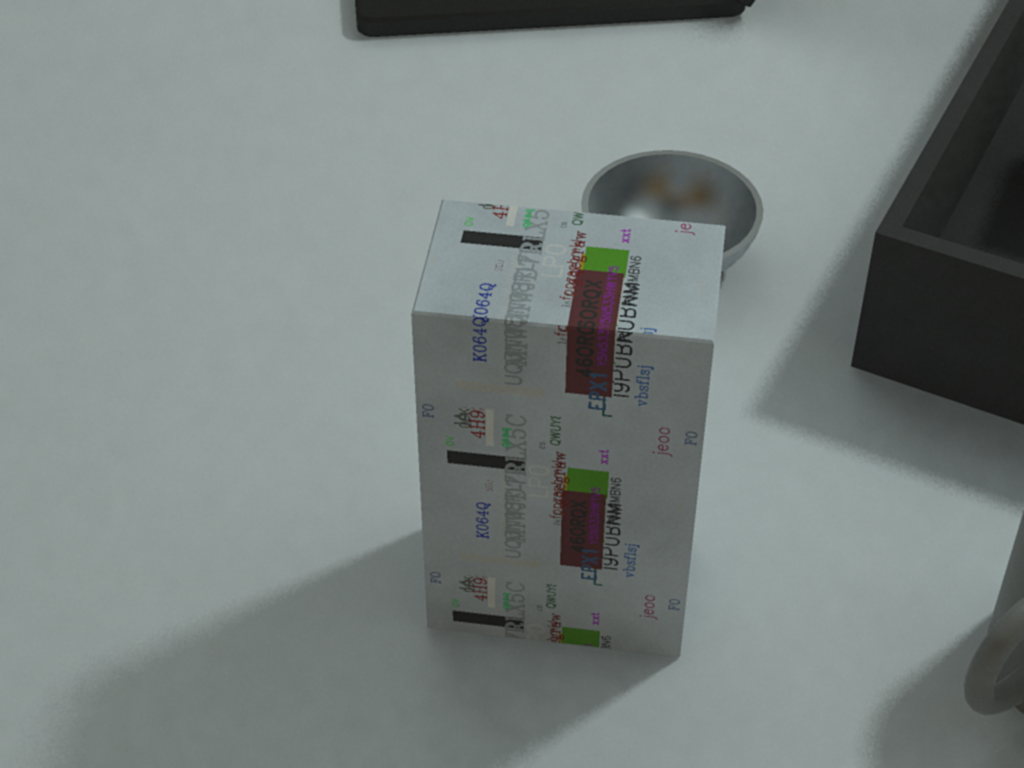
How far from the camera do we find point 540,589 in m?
0.66

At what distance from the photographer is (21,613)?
694 millimetres

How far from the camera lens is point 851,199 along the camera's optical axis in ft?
2.85

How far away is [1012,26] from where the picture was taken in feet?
2.75

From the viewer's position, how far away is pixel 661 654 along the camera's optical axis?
0.68m

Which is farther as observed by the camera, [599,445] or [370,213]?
[370,213]

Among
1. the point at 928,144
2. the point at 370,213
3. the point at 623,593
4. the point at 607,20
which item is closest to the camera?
the point at 623,593

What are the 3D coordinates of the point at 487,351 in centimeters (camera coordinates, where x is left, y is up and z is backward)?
(0.8, 1.0, -58.2)

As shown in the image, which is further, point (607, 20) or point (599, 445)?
point (607, 20)

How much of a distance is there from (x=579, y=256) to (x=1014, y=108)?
0.41m

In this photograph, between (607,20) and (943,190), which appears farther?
(607,20)

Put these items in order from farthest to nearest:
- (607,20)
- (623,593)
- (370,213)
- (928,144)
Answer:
(607,20)
(370,213)
(928,144)
(623,593)

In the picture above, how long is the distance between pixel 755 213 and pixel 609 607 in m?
0.23

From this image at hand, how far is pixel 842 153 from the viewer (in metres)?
0.89

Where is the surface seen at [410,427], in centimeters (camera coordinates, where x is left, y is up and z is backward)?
(4.2, -1.8, -76.3)

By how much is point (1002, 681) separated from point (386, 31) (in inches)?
19.23

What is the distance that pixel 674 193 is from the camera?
852 mm

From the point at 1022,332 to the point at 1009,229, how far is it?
0.421 ft

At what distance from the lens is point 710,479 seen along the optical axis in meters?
0.74

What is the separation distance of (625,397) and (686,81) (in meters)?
0.39

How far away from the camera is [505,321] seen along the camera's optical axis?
57.3 cm

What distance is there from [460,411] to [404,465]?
0.15 meters

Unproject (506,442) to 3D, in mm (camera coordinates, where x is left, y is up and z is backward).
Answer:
(2, -19, -611)
